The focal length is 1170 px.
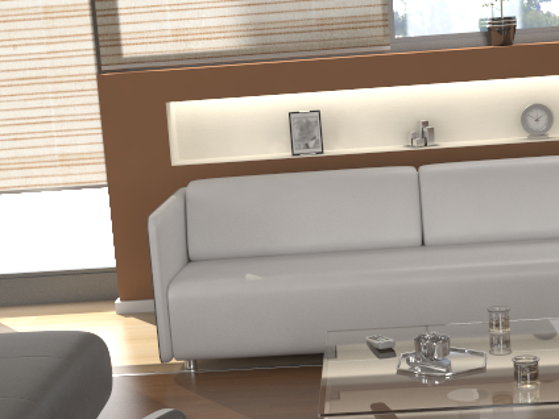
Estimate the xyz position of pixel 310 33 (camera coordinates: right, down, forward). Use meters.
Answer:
(0.15, -0.86, 5.76)

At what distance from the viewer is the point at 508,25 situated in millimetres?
5691

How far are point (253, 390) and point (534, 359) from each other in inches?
56.4

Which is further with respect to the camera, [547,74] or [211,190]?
[547,74]

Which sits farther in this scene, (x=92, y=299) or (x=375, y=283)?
(x=92, y=299)

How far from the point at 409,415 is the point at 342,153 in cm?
274

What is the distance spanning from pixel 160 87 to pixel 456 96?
149 centimetres

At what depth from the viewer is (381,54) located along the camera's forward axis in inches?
228

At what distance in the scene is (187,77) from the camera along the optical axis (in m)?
5.75

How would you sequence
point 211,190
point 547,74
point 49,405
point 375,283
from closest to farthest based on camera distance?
point 49,405 → point 375,283 → point 211,190 → point 547,74

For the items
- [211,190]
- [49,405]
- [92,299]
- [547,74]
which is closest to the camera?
[49,405]

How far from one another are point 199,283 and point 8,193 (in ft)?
5.58

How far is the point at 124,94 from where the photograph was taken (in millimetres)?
5786

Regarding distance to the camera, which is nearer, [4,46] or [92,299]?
[4,46]

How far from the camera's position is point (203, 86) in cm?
575

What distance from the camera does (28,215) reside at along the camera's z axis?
6.27 m

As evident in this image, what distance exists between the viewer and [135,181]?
19.2 feet

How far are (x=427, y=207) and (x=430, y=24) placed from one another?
124 centimetres

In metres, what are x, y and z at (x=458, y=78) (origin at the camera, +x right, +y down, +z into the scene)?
(0.87, -0.63, 5.66)

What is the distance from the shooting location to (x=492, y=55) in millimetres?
5637

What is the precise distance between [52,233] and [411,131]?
1990 millimetres

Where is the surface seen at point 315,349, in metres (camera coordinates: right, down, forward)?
(0.15, 0.57, 4.69)

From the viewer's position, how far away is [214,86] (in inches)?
226
